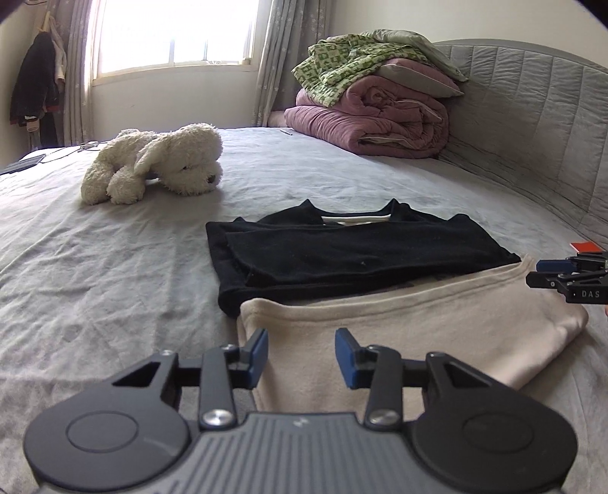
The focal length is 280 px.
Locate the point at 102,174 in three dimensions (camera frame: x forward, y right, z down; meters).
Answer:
(0.384, -0.343, -0.160)

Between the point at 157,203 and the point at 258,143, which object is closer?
the point at 157,203

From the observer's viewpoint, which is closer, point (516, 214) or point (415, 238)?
point (415, 238)

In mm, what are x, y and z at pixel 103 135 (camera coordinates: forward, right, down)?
(1740, -1626, -1094)

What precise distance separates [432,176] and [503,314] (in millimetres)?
620

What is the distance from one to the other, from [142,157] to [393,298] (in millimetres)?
406

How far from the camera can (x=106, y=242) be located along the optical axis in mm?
284

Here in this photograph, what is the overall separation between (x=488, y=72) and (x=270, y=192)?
3.753ft

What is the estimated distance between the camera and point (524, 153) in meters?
0.695

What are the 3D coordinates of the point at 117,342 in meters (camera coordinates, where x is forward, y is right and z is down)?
(0.169, -0.131, 0.054)

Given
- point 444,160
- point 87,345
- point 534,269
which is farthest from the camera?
point 444,160

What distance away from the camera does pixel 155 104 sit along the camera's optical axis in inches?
71.22

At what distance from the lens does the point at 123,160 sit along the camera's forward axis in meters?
0.417

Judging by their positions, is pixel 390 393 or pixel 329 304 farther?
pixel 329 304

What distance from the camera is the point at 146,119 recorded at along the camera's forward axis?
1838 millimetres

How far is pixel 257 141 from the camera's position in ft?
3.123

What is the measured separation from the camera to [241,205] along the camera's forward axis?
40.4 cm

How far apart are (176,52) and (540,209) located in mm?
2657

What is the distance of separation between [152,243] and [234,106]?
2.241 metres

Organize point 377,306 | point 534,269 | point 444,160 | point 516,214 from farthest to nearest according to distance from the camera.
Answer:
point 444,160 > point 516,214 > point 534,269 > point 377,306

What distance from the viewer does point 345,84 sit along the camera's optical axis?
84.6 cm

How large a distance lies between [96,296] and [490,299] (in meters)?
0.384

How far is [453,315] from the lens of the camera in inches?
8.90
